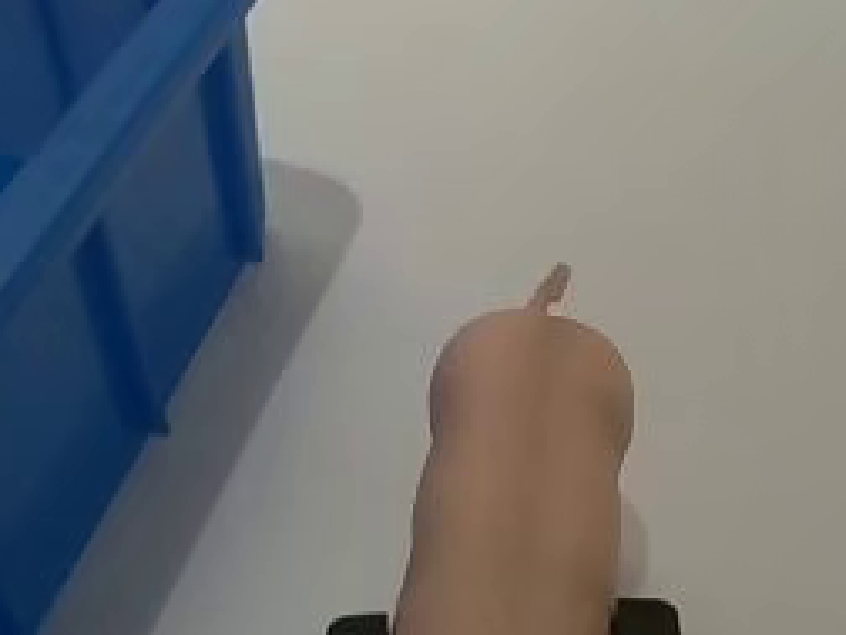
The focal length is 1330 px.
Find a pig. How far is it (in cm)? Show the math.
Location: (518, 485)
Endpoints: (400, 590), (610, 607)
Span in the image = √((610 - 400)² + (607 - 590)²) = 211 px
Physical span ≈ 2.7 cm
Depth = focal length × physical span / span in the image = 1330 × 2.7 / 211 = 17.0 cm
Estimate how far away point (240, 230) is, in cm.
25.8
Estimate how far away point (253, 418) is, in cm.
24.2
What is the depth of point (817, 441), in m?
0.24
